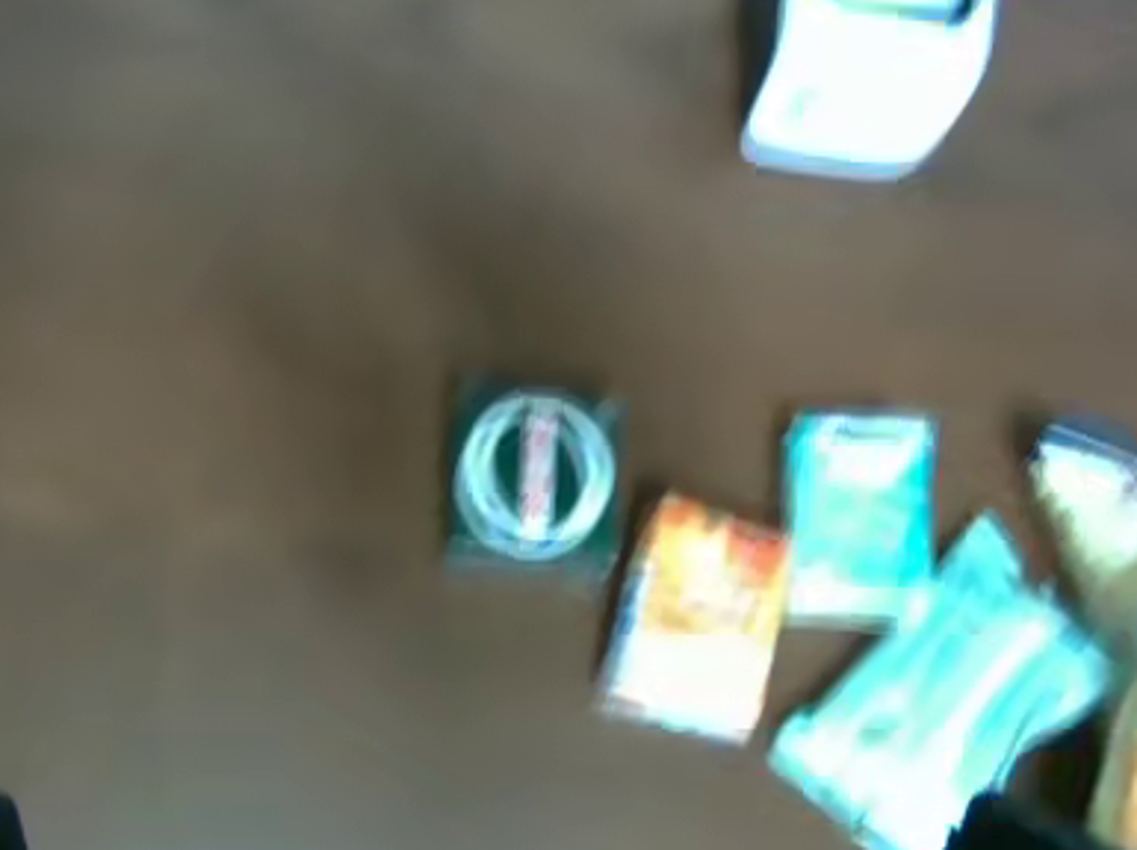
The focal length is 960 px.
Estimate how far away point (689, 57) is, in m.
0.44
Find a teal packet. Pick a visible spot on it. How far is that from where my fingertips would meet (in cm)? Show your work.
Where the fingertips would meet: at (469, 846), depth ≈ 9.5 cm
Teal packet: at (863, 455), depth ≈ 36.0 cm
Forward = object depth - fingertip depth = 36.0 - 9.5 = 26.5 cm
Right of the fingertips ≈ 14.6 cm
Down from the fingertips ≈ -5.3 cm
Distance = √(forward² + right² + down²) = √(26.5² + 14.6² + (-5.3)²) = 30.7 cm
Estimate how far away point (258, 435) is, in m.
0.37
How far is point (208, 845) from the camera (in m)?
0.33
